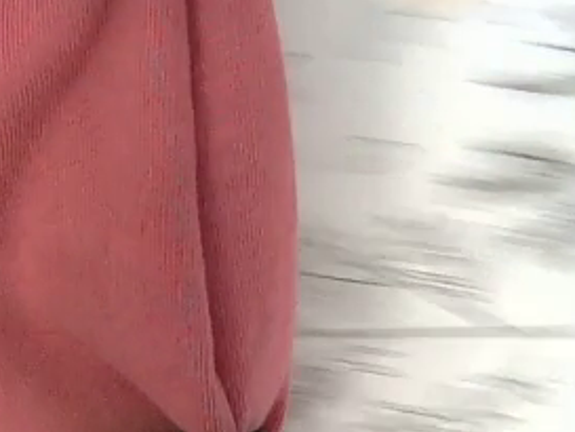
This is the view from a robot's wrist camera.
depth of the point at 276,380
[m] ~0.142m
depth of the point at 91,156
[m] ~0.134m
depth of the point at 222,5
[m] ~0.133m
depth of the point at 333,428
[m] ~0.175m
